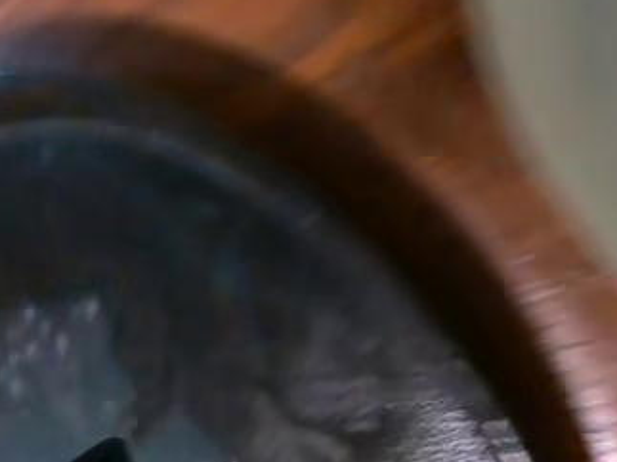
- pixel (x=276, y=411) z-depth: 180 millimetres
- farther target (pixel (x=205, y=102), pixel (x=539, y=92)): pixel (x=205, y=102)
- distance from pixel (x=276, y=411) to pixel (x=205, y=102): 91 millimetres
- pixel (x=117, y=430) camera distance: 213 millimetres
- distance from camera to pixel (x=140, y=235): 194 millimetres
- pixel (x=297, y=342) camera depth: 172 millimetres
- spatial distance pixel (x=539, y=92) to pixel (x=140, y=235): 122 millimetres
